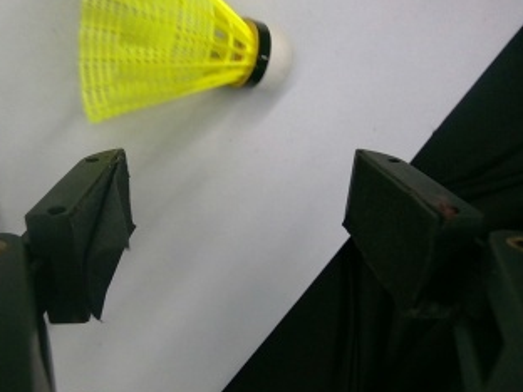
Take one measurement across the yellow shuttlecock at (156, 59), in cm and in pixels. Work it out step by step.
True span: about 8.9 cm
Edge pixels: (79, 59), (289, 59)
Apparent span = 289 - 79 = 210 px
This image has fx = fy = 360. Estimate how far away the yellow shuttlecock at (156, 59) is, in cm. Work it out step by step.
Distance from the camera = focal length * true span / apparent span = 360 * 8.9 / 210 = 15.3 cm
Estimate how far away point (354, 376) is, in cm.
27.9
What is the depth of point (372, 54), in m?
0.176
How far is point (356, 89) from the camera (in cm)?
17.7
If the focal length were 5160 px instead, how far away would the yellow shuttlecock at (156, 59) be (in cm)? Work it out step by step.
Distance from the camera = focal length * true span / apparent span = 5160 * 8.9 / 210 = 218.7 cm
